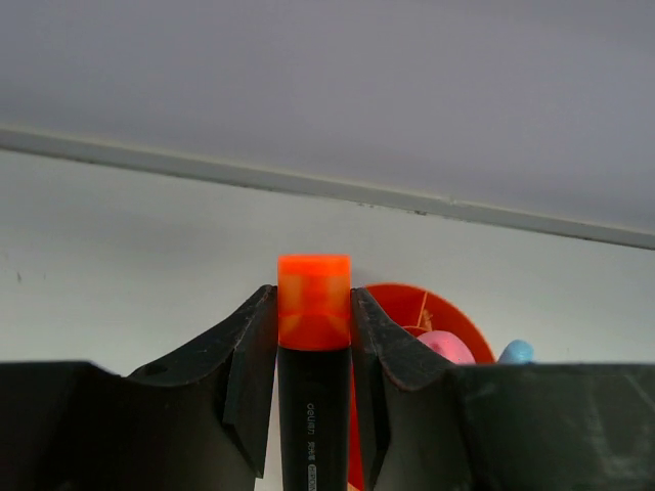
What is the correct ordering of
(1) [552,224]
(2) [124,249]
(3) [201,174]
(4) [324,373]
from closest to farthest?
(4) [324,373] → (2) [124,249] → (3) [201,174] → (1) [552,224]

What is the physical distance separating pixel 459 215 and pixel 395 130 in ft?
0.465

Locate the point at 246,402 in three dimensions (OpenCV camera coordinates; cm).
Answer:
(-1.7, 3.0, 8.0)

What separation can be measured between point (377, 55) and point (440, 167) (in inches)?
6.47

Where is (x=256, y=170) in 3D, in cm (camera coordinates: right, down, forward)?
(-8.8, -9.6, 47.4)

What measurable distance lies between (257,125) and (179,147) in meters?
0.100

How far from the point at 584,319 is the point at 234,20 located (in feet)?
1.520

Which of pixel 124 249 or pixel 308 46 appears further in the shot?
pixel 124 249

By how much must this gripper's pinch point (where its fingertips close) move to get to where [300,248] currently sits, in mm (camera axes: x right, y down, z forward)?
(-25, -20, 268)

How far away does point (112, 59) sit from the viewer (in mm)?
362

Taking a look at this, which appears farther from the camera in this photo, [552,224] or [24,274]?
[552,224]

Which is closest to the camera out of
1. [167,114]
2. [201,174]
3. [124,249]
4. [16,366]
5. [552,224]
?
[16,366]

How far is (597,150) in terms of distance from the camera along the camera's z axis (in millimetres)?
428

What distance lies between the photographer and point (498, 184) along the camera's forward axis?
483 millimetres

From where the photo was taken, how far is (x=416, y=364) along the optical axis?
7.7 centimetres

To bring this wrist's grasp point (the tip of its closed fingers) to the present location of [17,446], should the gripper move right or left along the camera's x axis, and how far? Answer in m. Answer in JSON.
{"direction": "left", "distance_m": 0.018}

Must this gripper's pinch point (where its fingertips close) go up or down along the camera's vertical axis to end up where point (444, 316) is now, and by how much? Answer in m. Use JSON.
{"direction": "down", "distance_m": 0.035}

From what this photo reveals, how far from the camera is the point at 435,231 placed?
0.464 m

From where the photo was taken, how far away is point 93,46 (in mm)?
351

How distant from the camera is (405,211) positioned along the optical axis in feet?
1.552

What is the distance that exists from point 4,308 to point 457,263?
0.434 m

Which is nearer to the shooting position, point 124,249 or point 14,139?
point 124,249

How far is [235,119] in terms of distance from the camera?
1.367ft

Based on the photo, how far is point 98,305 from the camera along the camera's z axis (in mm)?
350

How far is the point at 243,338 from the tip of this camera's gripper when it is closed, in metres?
0.057

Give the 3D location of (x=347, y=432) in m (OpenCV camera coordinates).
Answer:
(0.006, 0.066, 0.146)

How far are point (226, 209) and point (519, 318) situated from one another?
1.094ft
